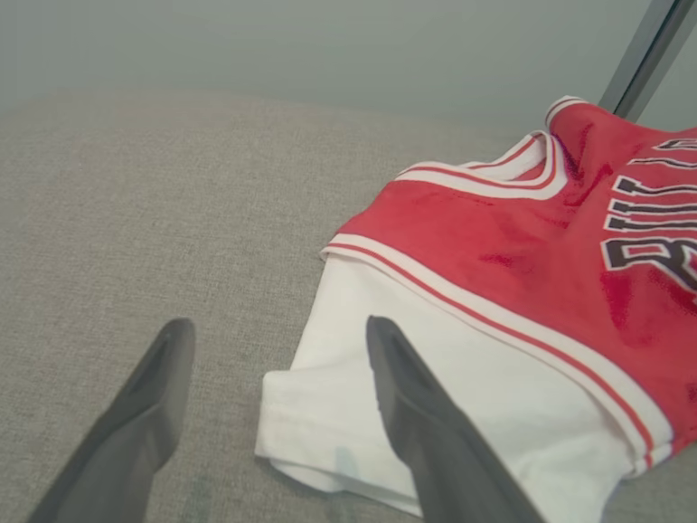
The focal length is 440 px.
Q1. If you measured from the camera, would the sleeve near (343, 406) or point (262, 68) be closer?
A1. Going with the sleeve near (343, 406).

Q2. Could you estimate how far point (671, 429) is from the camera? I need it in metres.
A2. Looks like 0.165 m.

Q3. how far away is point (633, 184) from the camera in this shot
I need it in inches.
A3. Depth: 10.6 in.

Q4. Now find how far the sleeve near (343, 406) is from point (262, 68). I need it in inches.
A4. About 24.1 in, straight-line.

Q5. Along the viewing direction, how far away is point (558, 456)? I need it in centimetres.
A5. Its depth is about 16.0 cm.

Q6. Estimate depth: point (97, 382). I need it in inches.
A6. Around 6.4 in.

